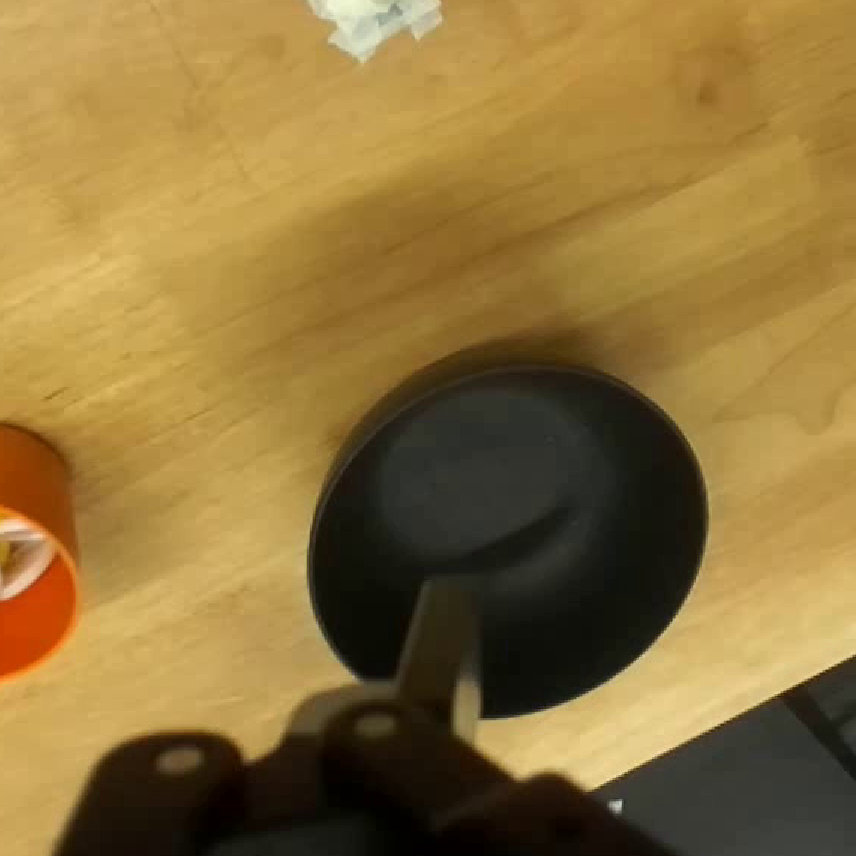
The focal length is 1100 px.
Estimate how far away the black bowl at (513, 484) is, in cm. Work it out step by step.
Physical size ≈ 16.3 cm
Edge pixels: (330, 478), (689, 590)
Size in the image = √((689 - 330)² + (590 - 478)²) = 376 px
Distance from the camera = focal length · physical size / size in the image = 1100 · 16.3 / 376 = 47.7 cm
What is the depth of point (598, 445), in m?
0.500
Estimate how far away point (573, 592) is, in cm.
52.6
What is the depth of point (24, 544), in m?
0.430
